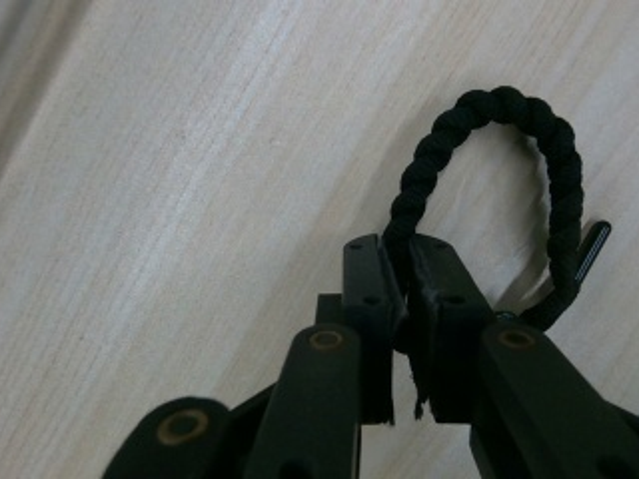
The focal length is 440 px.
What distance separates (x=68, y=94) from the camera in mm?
114

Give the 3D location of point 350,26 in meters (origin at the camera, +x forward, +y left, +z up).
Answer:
(0.107, -0.008, 0.053)

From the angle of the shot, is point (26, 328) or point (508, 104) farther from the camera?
point (26, 328)

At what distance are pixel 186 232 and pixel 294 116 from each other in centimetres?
4.1

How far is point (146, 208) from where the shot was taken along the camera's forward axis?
0.117 m

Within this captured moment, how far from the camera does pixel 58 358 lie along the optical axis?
0.409 ft

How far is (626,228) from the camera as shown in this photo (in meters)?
0.111

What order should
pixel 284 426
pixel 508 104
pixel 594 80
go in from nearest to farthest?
1. pixel 284 426
2. pixel 508 104
3. pixel 594 80

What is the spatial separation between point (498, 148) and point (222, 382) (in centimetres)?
9.8

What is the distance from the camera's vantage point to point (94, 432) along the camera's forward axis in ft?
0.419

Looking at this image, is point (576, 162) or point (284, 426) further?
point (576, 162)

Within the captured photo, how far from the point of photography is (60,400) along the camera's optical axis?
4.99 inches

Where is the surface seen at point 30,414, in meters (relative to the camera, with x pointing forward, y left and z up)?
(0.128, 0.080, -0.049)

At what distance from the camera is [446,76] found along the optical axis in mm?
107

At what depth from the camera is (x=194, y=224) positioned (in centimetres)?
11.7

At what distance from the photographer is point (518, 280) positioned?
0.375 ft

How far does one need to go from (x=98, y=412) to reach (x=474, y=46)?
5.56 inches

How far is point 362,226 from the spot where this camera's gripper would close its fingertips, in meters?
0.014

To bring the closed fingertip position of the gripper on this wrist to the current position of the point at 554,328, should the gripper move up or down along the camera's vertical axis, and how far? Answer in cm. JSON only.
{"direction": "down", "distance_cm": 1.7}

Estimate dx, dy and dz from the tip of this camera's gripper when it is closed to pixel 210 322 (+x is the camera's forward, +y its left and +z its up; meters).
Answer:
(0.009, 0.049, -0.015)

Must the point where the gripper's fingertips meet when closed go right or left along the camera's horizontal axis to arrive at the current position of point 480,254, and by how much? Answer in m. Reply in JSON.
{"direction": "right", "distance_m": 0.023}

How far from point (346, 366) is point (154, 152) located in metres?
0.080

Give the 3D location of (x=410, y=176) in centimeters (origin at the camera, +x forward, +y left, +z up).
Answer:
(9.4, -2.0, 1.4)

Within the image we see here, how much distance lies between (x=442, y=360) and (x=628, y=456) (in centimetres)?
3.2

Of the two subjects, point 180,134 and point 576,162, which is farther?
point 180,134

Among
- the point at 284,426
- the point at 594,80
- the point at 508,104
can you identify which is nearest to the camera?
the point at 284,426
